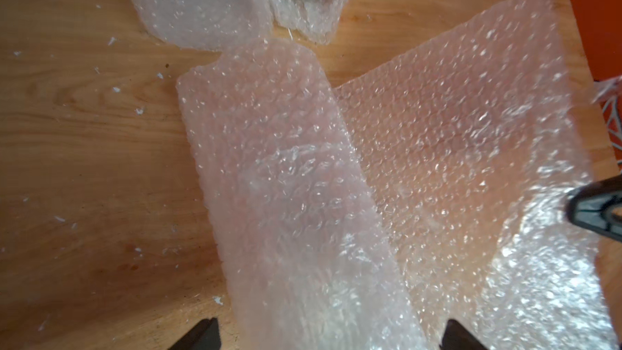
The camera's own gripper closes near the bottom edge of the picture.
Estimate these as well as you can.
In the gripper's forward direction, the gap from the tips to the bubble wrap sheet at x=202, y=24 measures 13.0 cm.
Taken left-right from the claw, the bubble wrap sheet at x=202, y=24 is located 8.9 cm to the left.
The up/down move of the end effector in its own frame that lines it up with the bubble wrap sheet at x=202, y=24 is 11.7 cm up.
